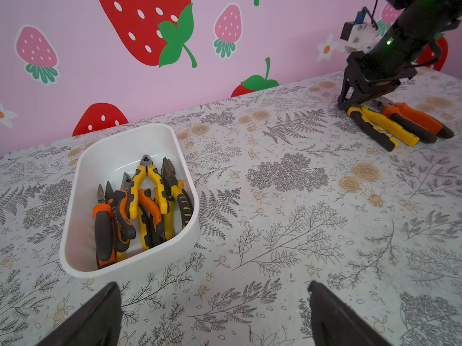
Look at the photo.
Q: how far left-right is the white storage box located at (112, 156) relative to the hand
A. 0.195 meters right
B. 0.195 meters left
A: B
Q: On which side, left or right, of the fingers is the pliers located at (175, 192)?
A. left
B. right
A: A
Q: gripper pushed 0.095 meters where it points... still short of the pliers located at (175, 192)?
A. No
B. Yes
A: B
